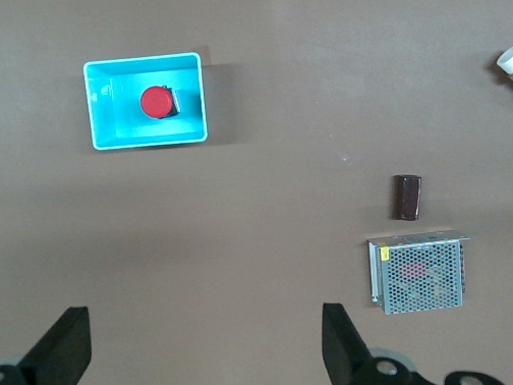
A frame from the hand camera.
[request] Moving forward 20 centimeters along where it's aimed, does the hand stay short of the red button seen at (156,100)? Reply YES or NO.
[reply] YES.
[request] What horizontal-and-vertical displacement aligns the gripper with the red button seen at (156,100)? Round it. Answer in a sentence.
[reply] The sideways and vertical offset from the gripper's axis to the red button seen at (156,100) is 8 centimeters to the left and 11 centimeters up.
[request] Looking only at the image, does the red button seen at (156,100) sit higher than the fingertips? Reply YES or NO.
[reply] YES.
